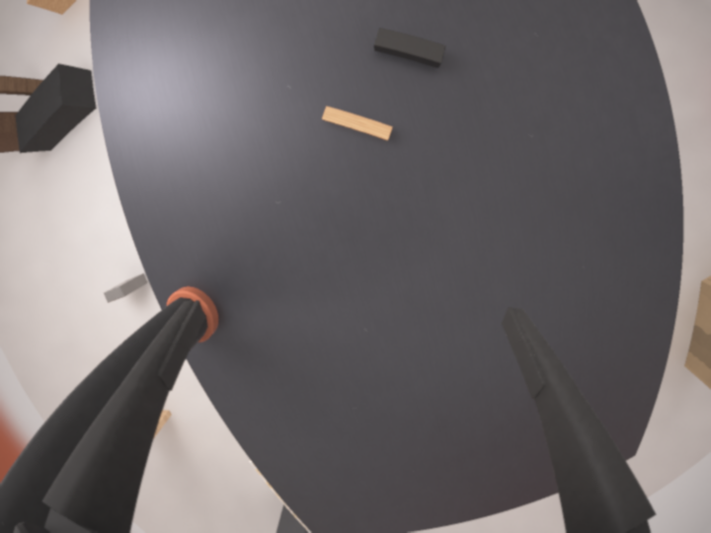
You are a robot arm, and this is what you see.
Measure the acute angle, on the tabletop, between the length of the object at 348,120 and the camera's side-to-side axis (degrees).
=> 19
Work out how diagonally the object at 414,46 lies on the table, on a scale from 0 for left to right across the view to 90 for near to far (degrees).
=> 15
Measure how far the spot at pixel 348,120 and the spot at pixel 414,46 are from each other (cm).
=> 12.5
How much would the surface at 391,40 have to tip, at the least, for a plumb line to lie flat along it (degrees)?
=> 90
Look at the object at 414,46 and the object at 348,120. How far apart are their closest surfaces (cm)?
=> 9.2
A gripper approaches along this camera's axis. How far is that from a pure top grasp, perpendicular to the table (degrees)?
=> 18
